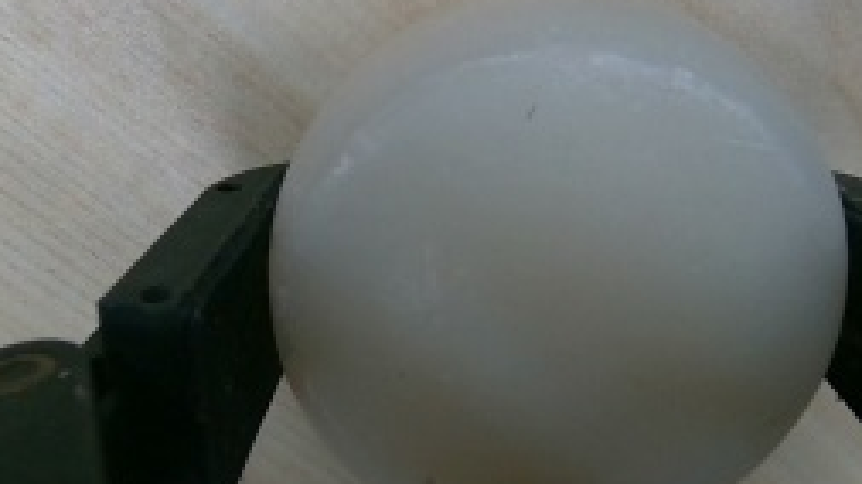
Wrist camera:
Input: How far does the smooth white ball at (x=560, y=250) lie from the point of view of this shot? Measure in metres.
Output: ~0.074 metres.
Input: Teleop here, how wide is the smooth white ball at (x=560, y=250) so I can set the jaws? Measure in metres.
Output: ~0.062 metres.
